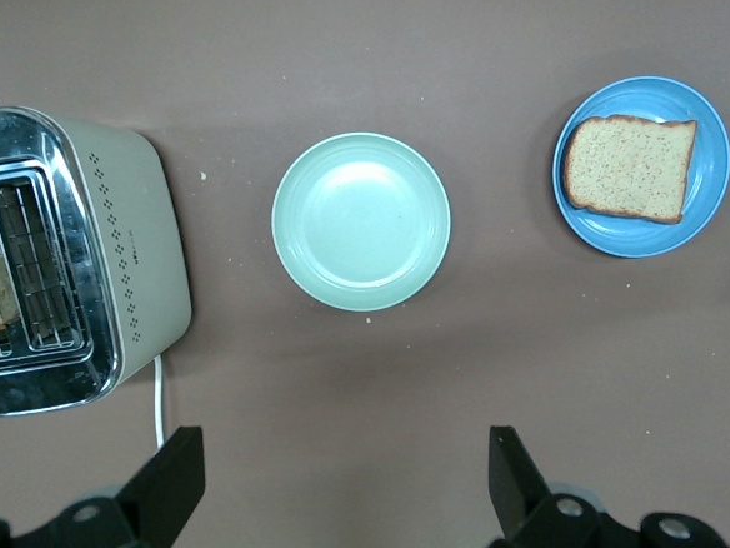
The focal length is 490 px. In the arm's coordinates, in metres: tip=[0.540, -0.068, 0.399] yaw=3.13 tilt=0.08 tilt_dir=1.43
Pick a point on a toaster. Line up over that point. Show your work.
Toaster: at (76, 217)
Going straight down, the gripper lands at: (373, 248)
Error right in the picture ~ -0.230 m
Error up in the picture ~ 0.057 m
Picture right, in the arm's axes = (cos(yaw), sin(yaw)) = (cos(3.13), sin(3.13)) = (-1.000, 0.012)
Picture up, in the arm's axes = (-sin(yaw), cos(yaw)) = (-0.012, -1.000)
Move = error right * picture right + error up * picture up = -0.230 * (-1.000, 0.012) + 0.057 * (-0.012, -1.000) = (0.229, -0.060) m
New position = tip + move = (0.540, -0.068) + (0.229, -0.060) = (0.769, -0.128) m
Length of the move = sqrt(0.229**2 + (-0.060)**2) = 0.237 m
Lined up to begin with (within 0.02 m)? 0.237 >= 0.02, so no
